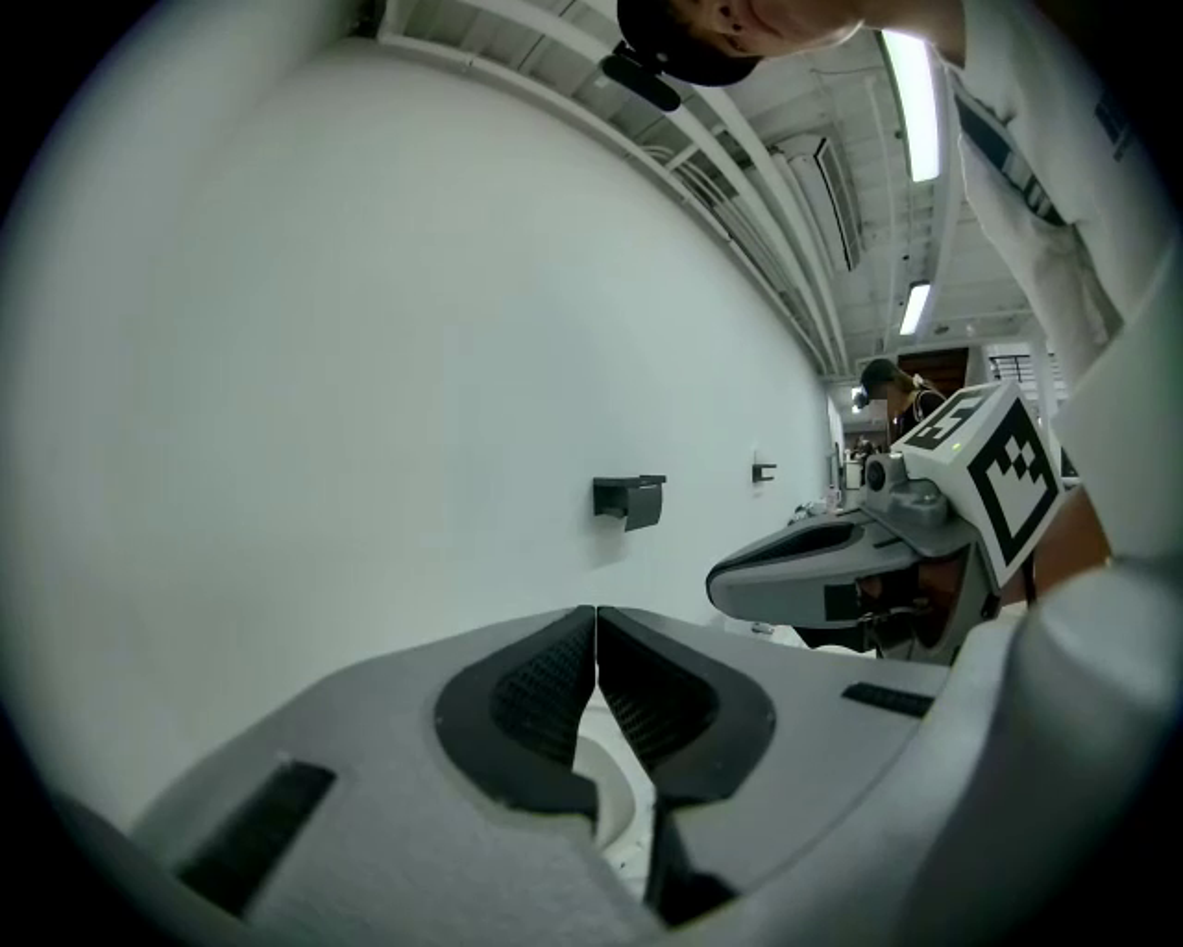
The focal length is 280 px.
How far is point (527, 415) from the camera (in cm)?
59.9
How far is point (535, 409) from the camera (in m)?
0.610
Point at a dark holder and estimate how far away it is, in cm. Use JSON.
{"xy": [629, 496], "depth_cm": 64.3}
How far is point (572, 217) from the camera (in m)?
0.676
